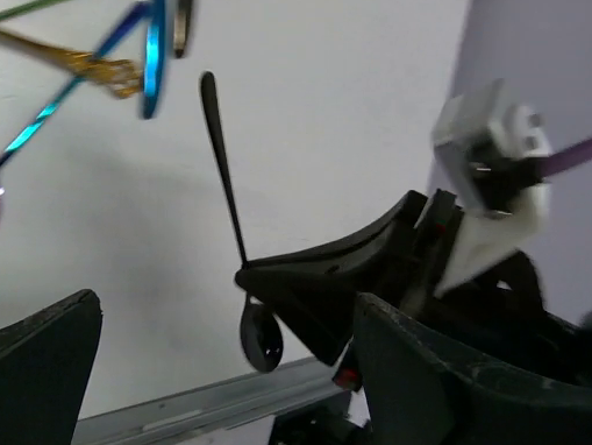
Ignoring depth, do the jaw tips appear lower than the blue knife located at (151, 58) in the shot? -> Yes.
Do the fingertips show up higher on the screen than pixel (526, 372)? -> Yes.
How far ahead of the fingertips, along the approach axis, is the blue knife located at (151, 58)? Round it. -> 23 centimeters.
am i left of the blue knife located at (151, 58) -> No.
